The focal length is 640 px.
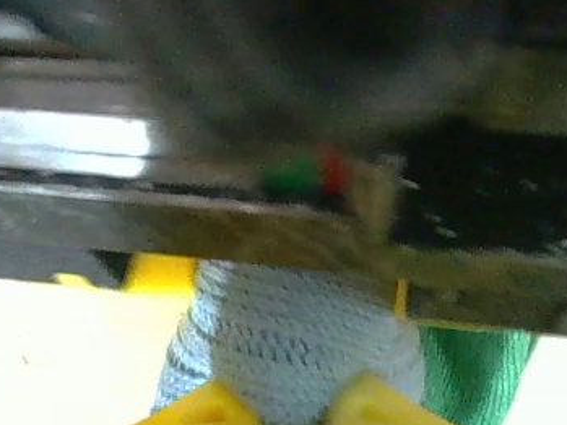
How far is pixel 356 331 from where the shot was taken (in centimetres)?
8.6

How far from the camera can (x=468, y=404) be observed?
0.119 meters

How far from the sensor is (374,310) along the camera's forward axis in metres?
0.087

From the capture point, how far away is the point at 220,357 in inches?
3.38

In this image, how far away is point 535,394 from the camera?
0.413ft

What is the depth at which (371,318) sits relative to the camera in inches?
3.41

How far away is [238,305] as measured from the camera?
0.085m

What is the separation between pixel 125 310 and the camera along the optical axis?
0.134m
